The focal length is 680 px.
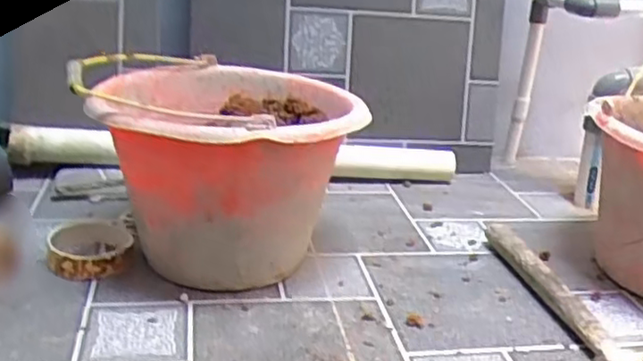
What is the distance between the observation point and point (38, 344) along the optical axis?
0.621 metres

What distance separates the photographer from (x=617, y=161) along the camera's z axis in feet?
2.706

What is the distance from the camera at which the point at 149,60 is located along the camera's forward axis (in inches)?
32.35

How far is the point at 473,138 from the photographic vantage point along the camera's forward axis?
110.5 centimetres

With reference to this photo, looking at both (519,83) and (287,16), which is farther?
(519,83)

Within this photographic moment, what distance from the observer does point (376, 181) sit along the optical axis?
3.398 feet

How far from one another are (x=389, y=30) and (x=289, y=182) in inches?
19.02

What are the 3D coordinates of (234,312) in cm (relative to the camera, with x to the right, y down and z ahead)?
(-8.8, 13.3, 68.6)

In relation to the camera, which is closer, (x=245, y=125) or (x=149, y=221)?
(x=245, y=125)

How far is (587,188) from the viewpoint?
100.2cm

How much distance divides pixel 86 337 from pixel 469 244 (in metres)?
0.477

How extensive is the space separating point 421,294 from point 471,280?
0.075m

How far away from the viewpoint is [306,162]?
2.225 ft

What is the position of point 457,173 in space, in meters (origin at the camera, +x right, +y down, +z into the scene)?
(0.216, -0.011, 1.075)

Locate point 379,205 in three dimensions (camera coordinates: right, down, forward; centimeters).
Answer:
(8.2, 3.6, 96.6)

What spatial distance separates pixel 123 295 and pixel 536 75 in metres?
0.812

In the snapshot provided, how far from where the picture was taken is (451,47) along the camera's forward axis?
1.115 meters

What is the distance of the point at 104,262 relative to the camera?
2.394 feet

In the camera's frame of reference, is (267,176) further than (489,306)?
No

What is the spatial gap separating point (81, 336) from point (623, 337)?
536 millimetres

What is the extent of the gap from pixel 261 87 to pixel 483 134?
433mm

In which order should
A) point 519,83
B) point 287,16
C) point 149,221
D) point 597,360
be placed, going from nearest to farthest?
1. point 597,360
2. point 149,221
3. point 287,16
4. point 519,83

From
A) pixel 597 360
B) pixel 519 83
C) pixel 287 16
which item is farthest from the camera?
pixel 519 83
